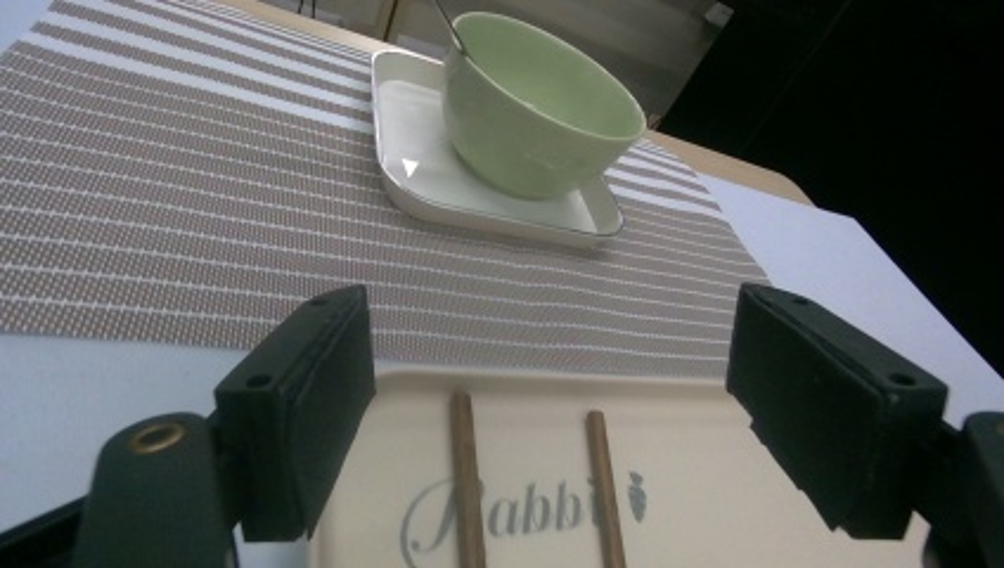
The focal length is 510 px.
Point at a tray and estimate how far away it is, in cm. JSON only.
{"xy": [713, 507], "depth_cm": 21.6}
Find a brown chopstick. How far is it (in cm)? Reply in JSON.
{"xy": [612, 543], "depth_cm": 18.4}
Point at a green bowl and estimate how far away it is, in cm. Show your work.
Pixel: (548, 140)
Edges: (450, 50), (603, 169)
Span in pixels = √((603 - 450)² + (169 - 50)²) = 194 px
True span ≈ 10.0 cm
Depth = focal length · true span / span in pixels = 510 · 10.0 / 194 = 26.3 cm
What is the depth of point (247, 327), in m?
0.18
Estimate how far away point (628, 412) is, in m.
0.23
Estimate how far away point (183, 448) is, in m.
0.06
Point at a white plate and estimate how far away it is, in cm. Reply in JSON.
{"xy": [434, 185], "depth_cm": 28.0}
